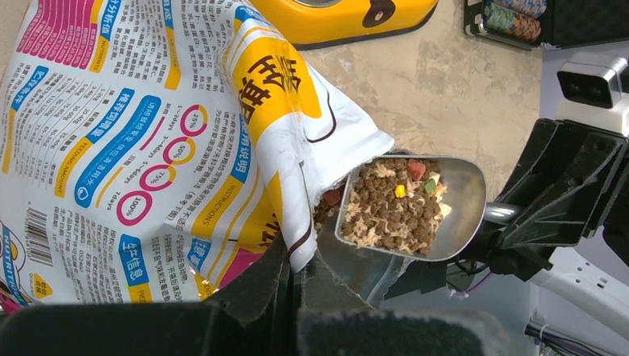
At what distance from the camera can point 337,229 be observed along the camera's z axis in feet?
0.690

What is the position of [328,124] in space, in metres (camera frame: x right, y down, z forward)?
(0.007, -0.027, 0.176)

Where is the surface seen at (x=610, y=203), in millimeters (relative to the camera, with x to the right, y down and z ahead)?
(258, 22, 297)

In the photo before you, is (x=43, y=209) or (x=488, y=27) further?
(x=488, y=27)

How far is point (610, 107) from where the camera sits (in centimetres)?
28.5

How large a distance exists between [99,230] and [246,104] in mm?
103

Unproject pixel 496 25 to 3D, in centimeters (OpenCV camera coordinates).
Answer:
(31.0, -26.0, 58.1)

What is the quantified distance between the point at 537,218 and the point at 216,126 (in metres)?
0.273

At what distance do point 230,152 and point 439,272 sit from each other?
0.543 meters

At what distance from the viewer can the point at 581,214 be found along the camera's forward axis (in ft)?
0.973

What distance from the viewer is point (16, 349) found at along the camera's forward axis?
31mm

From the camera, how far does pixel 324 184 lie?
15.7 centimetres

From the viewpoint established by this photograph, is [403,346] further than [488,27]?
No

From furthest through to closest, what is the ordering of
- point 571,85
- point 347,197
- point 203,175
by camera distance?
point 571,85 → point 347,197 → point 203,175

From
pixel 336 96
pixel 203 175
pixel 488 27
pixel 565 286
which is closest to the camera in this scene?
pixel 203 175

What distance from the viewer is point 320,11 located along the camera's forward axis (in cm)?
39.4

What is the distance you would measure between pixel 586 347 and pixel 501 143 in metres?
0.463

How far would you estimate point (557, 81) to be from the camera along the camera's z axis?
728 millimetres

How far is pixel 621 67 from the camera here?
0.266 m

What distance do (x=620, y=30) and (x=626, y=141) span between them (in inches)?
20.08

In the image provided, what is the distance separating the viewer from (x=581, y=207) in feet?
0.969

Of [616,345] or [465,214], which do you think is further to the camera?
[616,345]

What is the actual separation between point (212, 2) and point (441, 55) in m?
0.508
